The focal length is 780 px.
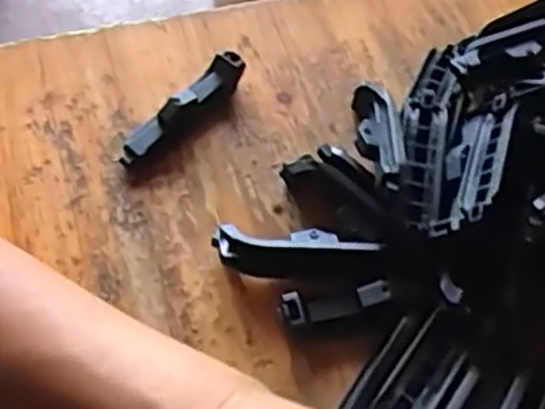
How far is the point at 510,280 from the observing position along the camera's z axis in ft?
1.02

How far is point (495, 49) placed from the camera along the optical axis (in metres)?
0.37

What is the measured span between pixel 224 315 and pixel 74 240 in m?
0.07

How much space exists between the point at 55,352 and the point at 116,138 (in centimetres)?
14.1

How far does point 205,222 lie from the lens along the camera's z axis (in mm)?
346

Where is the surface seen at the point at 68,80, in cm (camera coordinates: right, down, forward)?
(-10.0, -6.0, 37.1)

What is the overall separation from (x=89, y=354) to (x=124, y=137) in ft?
0.47

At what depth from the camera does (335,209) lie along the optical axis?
34.3 centimetres

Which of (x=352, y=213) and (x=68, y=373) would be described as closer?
(x=68, y=373)

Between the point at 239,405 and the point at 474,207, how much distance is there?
0.13 meters

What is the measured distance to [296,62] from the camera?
393 mm

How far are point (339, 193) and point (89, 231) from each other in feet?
0.36

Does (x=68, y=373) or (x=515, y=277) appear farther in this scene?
(x=515, y=277)

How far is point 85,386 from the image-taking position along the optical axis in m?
0.23

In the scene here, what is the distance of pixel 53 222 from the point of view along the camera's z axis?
0.34 meters

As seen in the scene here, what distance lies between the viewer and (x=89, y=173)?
35.2 centimetres

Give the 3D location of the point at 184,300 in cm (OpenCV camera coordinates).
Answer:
(-3.7, 3.8, 32.7)

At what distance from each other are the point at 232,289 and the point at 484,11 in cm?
21.0

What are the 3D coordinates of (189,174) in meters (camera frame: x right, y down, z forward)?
(-0.038, -0.014, 0.355)

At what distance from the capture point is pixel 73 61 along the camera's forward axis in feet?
1.26
